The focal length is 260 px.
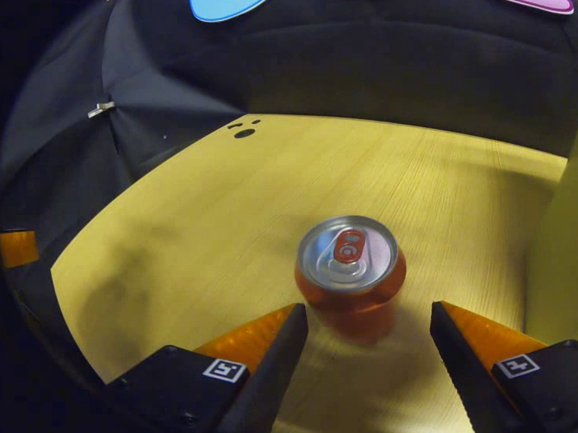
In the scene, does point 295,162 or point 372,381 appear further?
point 295,162

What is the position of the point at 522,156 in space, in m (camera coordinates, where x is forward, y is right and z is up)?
(0.289, 0.404, 0.121)

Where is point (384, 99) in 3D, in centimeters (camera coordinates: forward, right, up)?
(40.9, 16.9, 25.9)

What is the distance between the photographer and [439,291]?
192mm

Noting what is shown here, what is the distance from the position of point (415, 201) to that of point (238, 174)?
0.961 ft

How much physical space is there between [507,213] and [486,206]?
0.032m

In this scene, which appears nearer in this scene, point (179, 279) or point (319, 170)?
point (179, 279)

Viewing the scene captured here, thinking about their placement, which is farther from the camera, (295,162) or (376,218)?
(295,162)

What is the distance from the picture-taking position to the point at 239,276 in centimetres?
26.8

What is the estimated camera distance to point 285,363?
4.09 inches

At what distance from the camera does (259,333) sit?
0.116 meters

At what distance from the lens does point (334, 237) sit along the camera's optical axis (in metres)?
0.144

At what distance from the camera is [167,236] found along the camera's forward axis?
1.164ft

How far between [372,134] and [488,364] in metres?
0.466

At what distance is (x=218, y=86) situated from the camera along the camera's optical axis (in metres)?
0.581

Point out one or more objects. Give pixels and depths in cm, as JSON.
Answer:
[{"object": "wooden table", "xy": [193, 227], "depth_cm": 35.2}, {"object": "orange-red pop can", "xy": [350, 274], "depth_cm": 12.6}]

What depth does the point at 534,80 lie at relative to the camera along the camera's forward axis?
18.2 cm

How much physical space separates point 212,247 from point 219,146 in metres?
0.318
